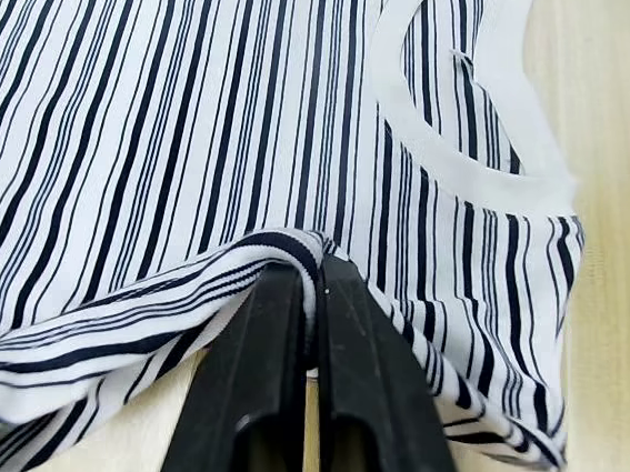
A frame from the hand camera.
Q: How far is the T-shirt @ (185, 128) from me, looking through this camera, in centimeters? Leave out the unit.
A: 14.3
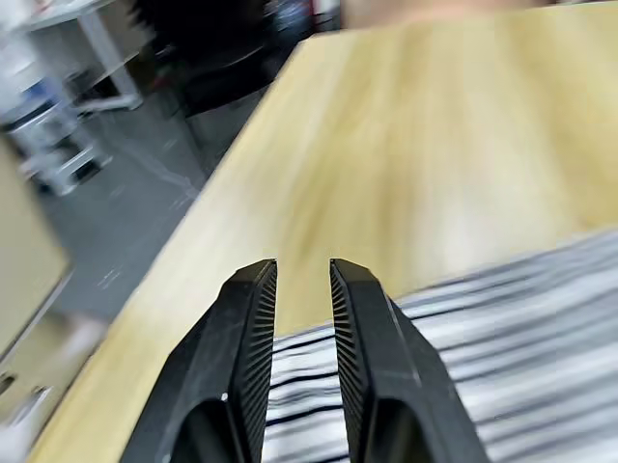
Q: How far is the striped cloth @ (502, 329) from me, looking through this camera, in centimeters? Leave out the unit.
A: 16.5
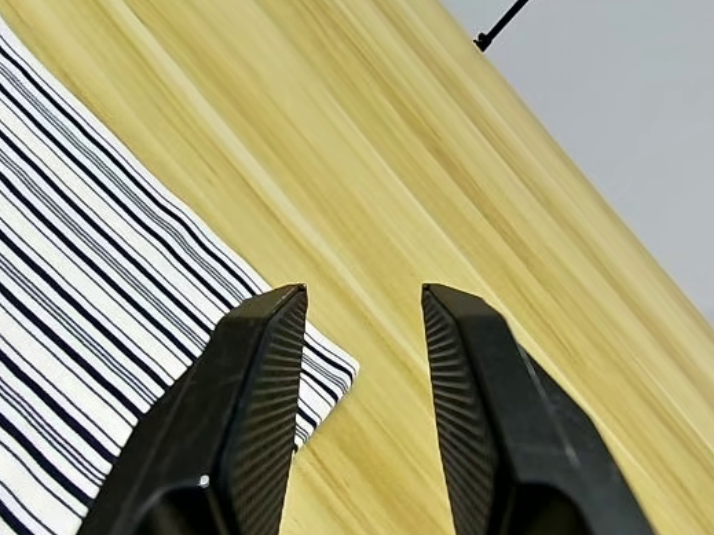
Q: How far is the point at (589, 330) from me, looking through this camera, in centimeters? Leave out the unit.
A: 43.8
